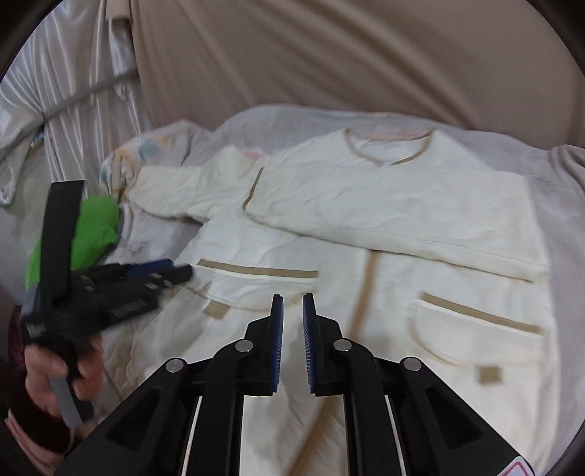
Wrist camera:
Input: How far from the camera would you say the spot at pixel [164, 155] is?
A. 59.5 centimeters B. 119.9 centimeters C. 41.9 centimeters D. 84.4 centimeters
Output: A
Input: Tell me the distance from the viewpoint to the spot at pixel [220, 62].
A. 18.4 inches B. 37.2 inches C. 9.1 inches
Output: A
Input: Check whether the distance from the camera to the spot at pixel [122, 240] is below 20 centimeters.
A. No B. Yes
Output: A
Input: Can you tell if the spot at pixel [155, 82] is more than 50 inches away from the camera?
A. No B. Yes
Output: A
